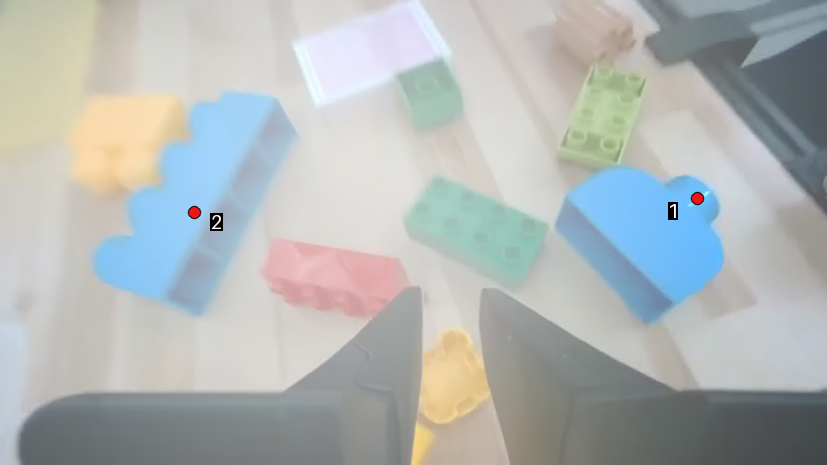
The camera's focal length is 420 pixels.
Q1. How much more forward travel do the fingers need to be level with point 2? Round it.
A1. 11 cm

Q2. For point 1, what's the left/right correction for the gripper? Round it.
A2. right by 12 cm

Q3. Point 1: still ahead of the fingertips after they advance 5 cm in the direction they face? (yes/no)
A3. yes

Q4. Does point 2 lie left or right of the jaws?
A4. left

